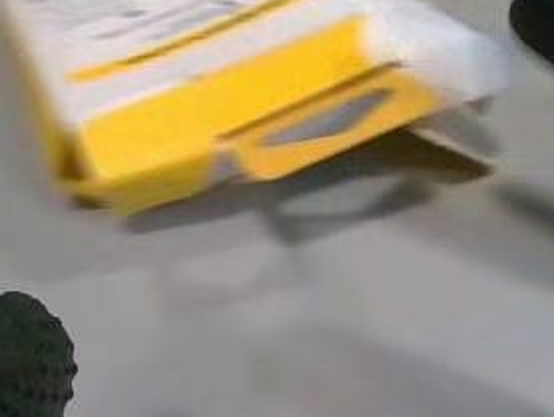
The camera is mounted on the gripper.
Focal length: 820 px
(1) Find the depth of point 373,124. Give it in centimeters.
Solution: 19.3 cm
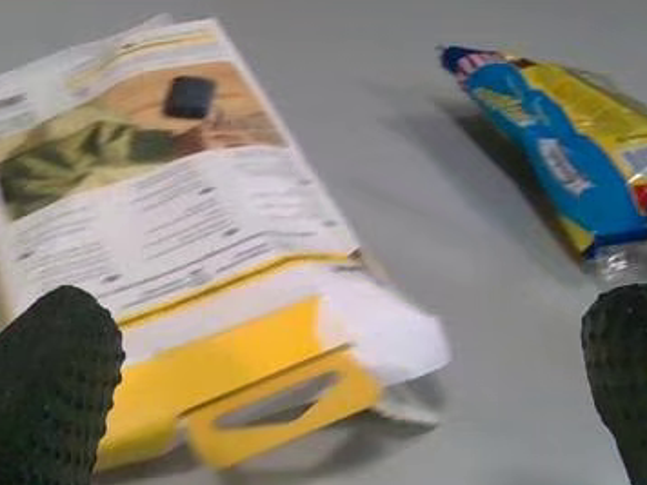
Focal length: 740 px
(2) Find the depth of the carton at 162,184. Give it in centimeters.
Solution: 22.8 cm
